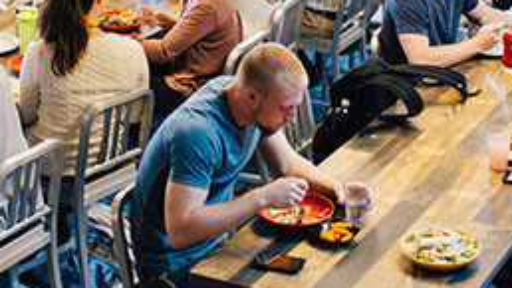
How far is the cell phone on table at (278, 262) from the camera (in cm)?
393.6
